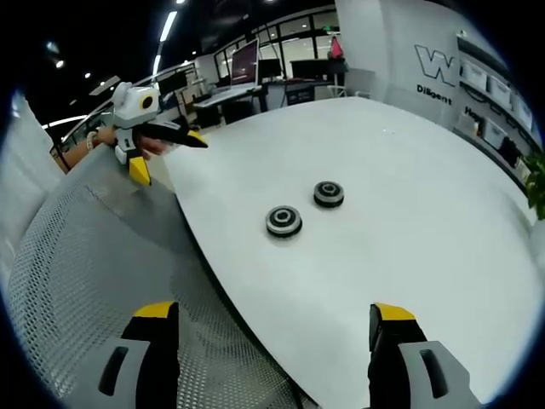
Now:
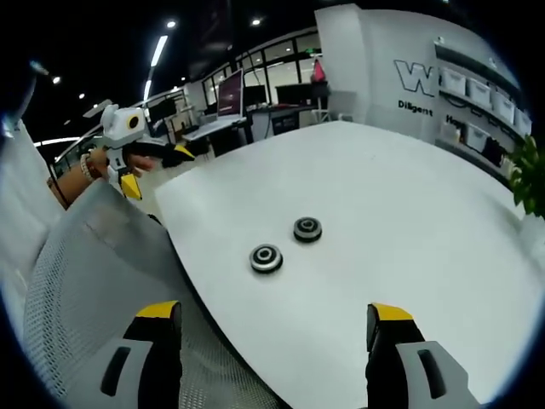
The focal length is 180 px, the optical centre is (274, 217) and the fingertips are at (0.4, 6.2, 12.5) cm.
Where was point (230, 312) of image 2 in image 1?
[240, 279]
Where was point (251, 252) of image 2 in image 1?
[268, 213]
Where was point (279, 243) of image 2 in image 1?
[299, 205]
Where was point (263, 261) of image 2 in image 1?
[280, 223]
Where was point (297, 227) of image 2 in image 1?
[318, 191]
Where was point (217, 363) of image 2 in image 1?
[220, 334]
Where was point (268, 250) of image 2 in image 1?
[287, 212]
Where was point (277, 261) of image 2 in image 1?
[296, 225]
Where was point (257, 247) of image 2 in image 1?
[275, 208]
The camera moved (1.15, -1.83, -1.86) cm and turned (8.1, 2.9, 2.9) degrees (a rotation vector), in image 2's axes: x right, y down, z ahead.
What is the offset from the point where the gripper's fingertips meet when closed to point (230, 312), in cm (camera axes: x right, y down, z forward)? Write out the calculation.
Same point in image 1: (240, 279)
Lens distortion: too large to triangulate
Depth by eye ≈ 19.0 cm
Right of the camera ≈ -5.3 cm
Down from the camera ≈ 11.4 cm
From the fingertips = (right, down, depth) − fingertips = (-5.3, 11.4, 19.0) − (0.4, 6.2, 12.5) = (-5.7, 5.2, 6.5) cm
Would the fingertips close on that exact spot? no
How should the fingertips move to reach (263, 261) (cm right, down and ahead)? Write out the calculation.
Same point in image 1: (280, 223)
Lens distortion: too large to triangulate
Depth by eye ≈ 22.4 cm
Right of the camera = (x − centre x) × depth / focal length = (263 − 274) × 22.4 / 180 = -1.4 cm
Down from the camera = (y − centre y) × depth / focal length = (261 − 217) × 22.4 / 180 = 5.5 cm
From the fingertips = (right, down, depth) − fingertips = (-1.4, 5.5, 22.4) − (0.4, 6.2, 12.5) = (-1.8, -0.7, 9.9) cm
Would the fingertips close on that exact spot? no
